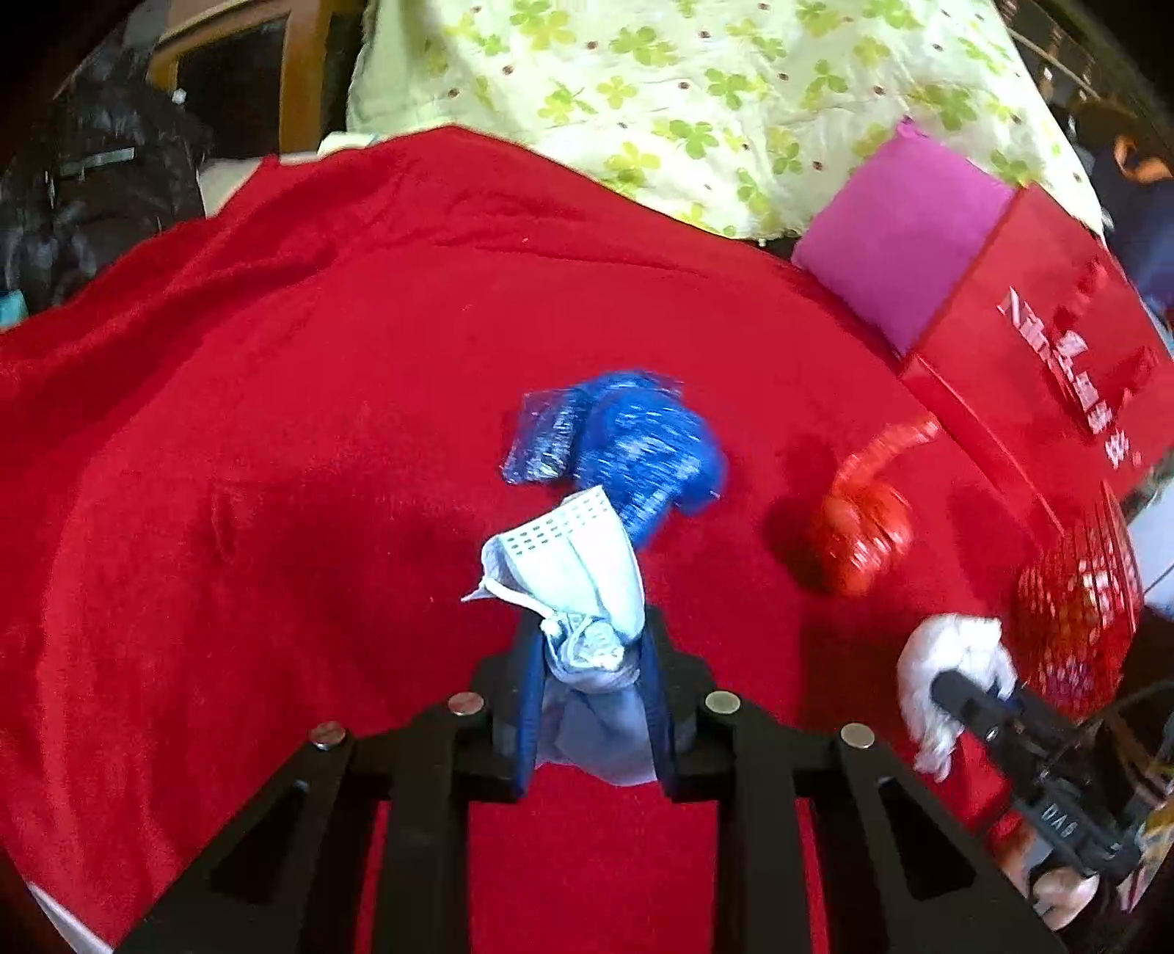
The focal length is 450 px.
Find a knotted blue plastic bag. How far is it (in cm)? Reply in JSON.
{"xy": [631, 448], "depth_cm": 19.7}
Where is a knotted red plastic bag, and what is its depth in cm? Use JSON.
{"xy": [862, 529], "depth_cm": 20.2}
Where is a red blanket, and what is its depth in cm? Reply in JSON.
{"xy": [293, 441], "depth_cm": 22.0}
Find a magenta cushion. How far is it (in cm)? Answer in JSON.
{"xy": [895, 235], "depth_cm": 42.6}
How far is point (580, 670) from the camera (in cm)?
10.1
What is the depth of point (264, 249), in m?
0.30
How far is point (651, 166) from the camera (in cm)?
61.1
